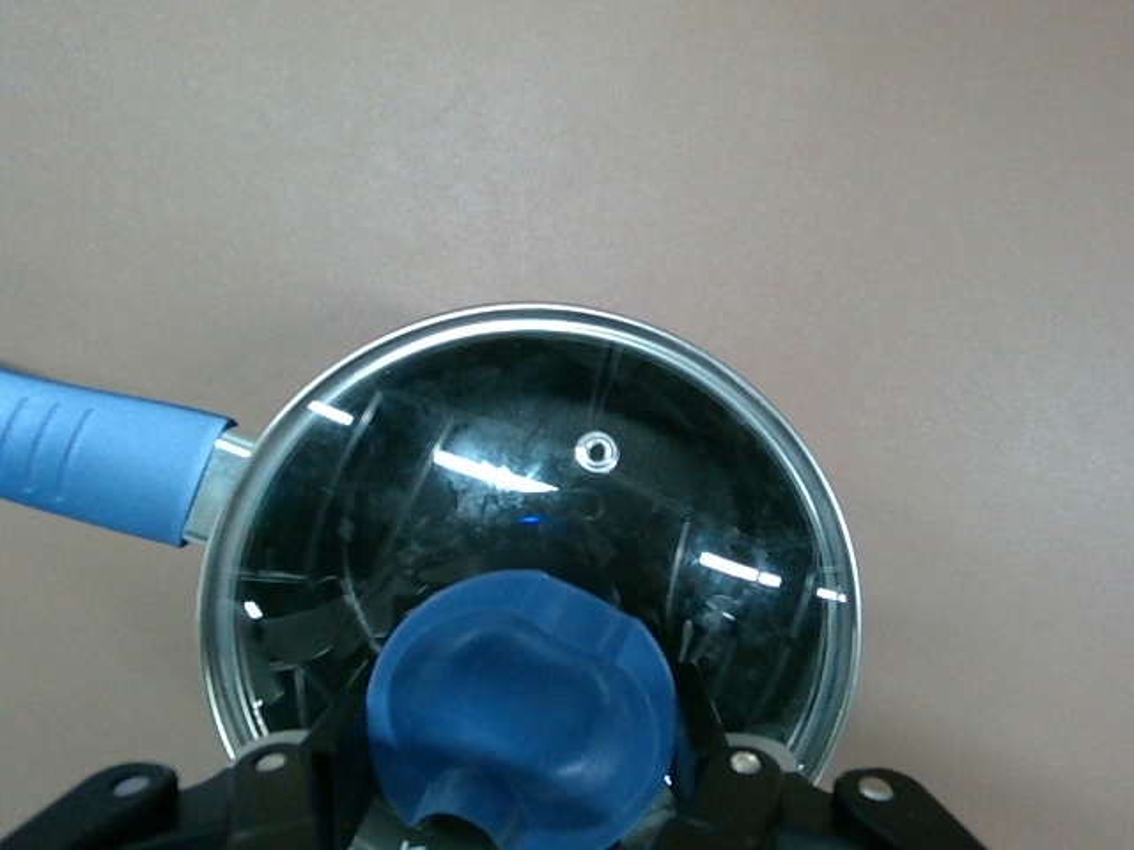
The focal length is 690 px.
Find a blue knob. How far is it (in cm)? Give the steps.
Pixel: (521, 703)
Opposite edges: (374, 669), (670, 753)
Size in pixels = sqrt((670 - 374)^2 + (753 - 669)^2) = 308 px
Actual size ≈ 5.9 cm
Depth = focal length * actual size / size in pixels = 690 * 5.9 / 308 = 13.2 cm
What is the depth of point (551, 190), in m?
0.259
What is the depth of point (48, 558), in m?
0.265
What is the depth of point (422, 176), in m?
0.258
